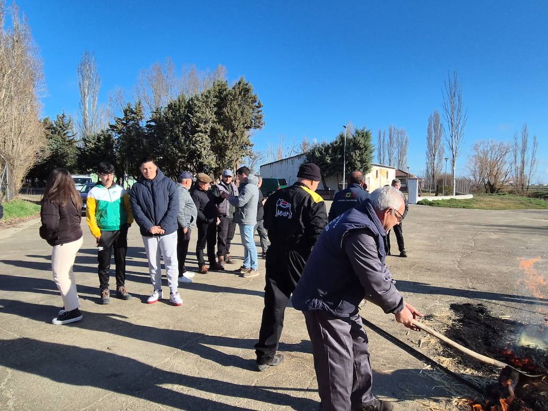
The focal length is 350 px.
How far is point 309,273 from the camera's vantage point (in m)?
2.37

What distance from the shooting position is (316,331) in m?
2.30

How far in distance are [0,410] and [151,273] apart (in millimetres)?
2324

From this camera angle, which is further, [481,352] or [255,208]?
[255,208]

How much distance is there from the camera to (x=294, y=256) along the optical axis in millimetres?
3301

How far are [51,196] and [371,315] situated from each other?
13.9 ft

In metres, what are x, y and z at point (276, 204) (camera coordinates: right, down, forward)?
(0.03, -0.01, 3.52)

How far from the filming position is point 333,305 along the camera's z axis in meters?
2.25

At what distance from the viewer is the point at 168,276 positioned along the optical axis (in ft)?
15.9

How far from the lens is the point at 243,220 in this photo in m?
6.59

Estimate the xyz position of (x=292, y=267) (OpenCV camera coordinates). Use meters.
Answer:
(0.17, 0.59, 3.28)

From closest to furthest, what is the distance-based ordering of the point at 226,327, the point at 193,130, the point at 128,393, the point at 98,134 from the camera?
the point at 128,393
the point at 226,327
the point at 193,130
the point at 98,134

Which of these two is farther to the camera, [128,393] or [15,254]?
[15,254]

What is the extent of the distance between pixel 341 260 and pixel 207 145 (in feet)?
89.6

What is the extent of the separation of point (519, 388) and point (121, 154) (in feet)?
115

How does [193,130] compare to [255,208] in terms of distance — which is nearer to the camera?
[255,208]

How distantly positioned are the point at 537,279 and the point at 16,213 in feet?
65.0

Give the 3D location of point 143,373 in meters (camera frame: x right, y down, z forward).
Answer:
(-1.18, 1.51, 3.20)

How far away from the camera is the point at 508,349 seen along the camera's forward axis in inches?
132

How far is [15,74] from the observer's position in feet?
56.8

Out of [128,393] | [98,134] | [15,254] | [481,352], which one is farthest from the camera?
[98,134]

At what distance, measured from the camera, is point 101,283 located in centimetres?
500

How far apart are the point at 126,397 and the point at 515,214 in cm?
2499
